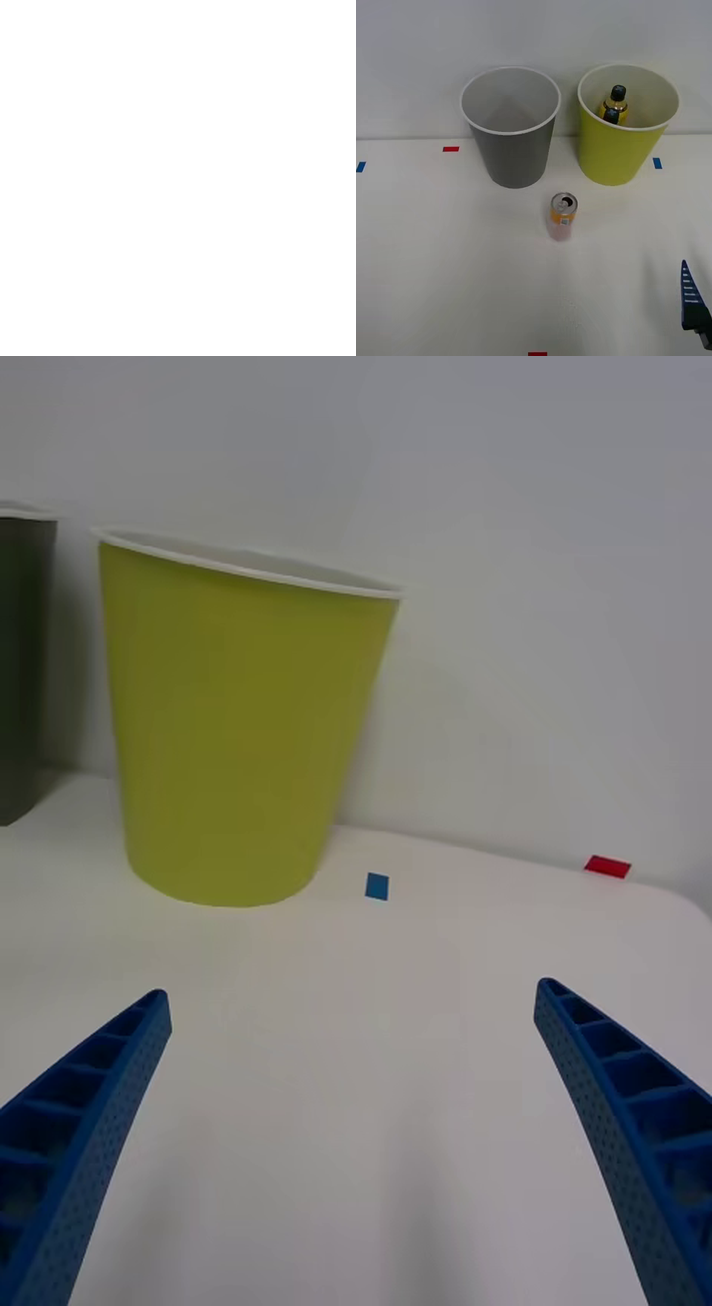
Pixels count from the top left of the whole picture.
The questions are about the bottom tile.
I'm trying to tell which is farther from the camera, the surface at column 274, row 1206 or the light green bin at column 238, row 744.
The light green bin at column 238, row 744 is further.
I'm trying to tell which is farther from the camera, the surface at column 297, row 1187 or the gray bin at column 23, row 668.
The gray bin at column 23, row 668 is further.
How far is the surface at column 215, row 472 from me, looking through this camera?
About 43.8 centimeters from the camera.
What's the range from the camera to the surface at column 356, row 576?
About 45.9 centimeters from the camera.
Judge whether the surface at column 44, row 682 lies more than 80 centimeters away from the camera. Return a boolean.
False
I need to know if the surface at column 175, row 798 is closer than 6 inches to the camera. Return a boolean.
False
